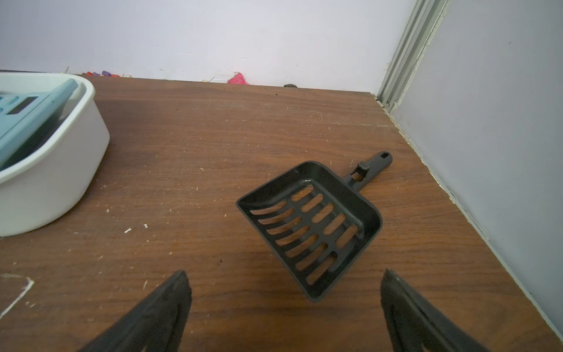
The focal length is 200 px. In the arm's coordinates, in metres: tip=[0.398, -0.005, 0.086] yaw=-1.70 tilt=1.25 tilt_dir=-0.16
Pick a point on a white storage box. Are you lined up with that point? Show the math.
White storage box: pixel (53, 172)
Spot straight below the gripper: (274, 320)
Offset right in the image ~ -0.183 m
Offset up in the image ~ 0.079 m
Image right, in the arm's axes = (cos(yaw), sin(yaw)) = (cos(-1.70), sin(-1.70)) = (-0.129, -0.992)
Image up, in the arm's axes = (-sin(yaw), cos(yaw)) = (0.992, -0.129)
Move = offset right * image right + offset up * image up = -0.183 * (-0.129, -0.992) + 0.079 * (0.992, -0.129) = (0.102, 0.171) m
Goal = tip + move = (0.398, -0.005) + (0.102, 0.171) = (0.500, 0.166) m
Distance to move = sqrt(0.102**2 + 0.171**2) = 0.199 m
Lined up (within 0.02 m)? 0.199 >= 0.02, so no
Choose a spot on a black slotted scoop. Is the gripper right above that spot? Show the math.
Black slotted scoop: pixel (315, 220)
Spot straight below the gripper: (274, 320)
Offset right in the image ~ 0.041 m
Offset up in the image ~ 0.082 m
Image right, in the arm's axes = (cos(yaw), sin(yaw)) = (cos(-1.70), sin(-1.70)) = (-0.129, -0.992)
Image up, in the arm's axes = (-sin(yaw), cos(yaw)) = (0.992, -0.129)
Move = offset right * image right + offset up * image up = 0.041 * (-0.129, -0.992) + 0.082 * (0.992, -0.129) = (0.076, -0.051) m
Goal = tip + move = (0.398, -0.005) + (0.076, -0.051) = (0.474, -0.056) m
Distance to move = sqrt(0.076**2 + (-0.051)**2) = 0.092 m
Lined up (within 0.02 m)? 0.092 >= 0.02, so no
